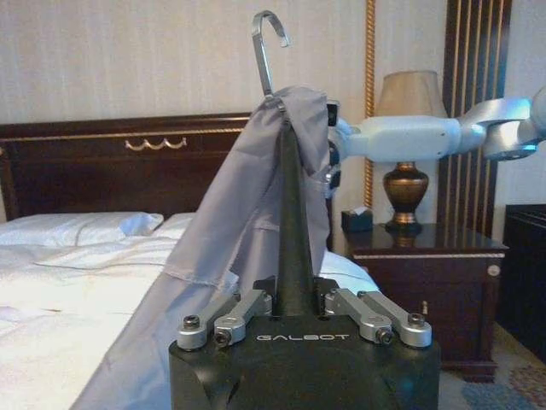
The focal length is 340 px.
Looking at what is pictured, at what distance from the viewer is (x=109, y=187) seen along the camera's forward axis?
1909 millimetres

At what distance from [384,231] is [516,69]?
1.094 metres

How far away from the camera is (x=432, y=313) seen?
1397 mm

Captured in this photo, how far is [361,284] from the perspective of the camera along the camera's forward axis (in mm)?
919

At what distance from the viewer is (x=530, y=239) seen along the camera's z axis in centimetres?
163.6

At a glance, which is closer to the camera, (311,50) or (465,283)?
(465,283)

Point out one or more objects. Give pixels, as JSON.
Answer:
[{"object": "clothes", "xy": [231, 231]}, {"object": "hook", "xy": [258, 41]}]

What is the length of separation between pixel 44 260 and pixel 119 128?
0.971 meters

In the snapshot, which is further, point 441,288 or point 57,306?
point 441,288

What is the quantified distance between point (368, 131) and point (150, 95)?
5.141 ft

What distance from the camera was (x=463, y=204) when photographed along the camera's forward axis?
1.825m

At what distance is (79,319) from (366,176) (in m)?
1.497

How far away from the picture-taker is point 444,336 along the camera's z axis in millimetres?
1417

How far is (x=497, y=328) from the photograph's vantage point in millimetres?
1846

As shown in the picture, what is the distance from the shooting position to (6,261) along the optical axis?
1.159 m

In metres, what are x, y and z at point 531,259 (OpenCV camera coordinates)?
(1.257, 0.243, 1.628)

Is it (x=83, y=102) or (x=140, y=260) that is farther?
(x=83, y=102)

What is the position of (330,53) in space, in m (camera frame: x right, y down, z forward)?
(0.294, -0.819, 1.757)
